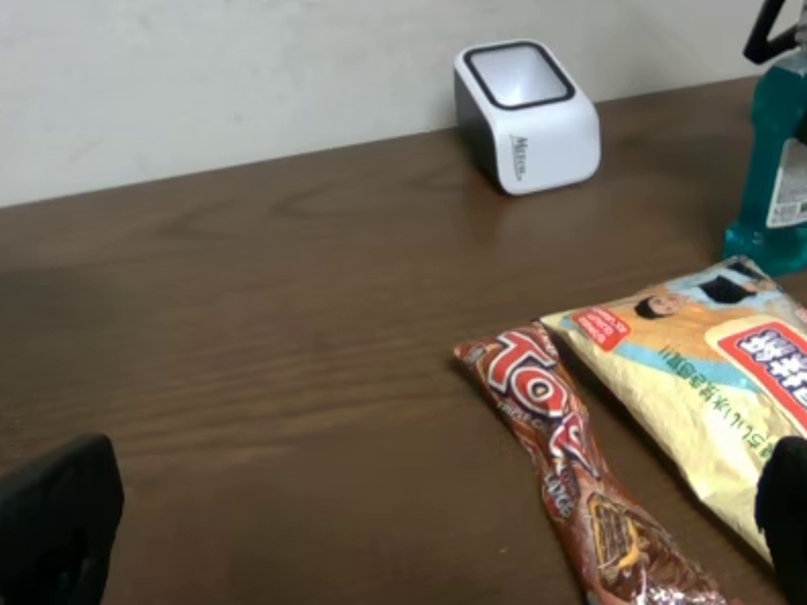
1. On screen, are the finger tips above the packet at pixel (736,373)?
No.
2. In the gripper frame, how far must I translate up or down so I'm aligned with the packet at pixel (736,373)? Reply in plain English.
It's 10.4 cm down.
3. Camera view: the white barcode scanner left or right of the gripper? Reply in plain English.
From what I can see, right.
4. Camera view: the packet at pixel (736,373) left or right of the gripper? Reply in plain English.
From what I can see, right.
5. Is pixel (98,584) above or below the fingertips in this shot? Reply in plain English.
In the shot, pixel (98,584) is below the fingertips.
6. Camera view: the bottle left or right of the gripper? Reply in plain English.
From what I can see, right.
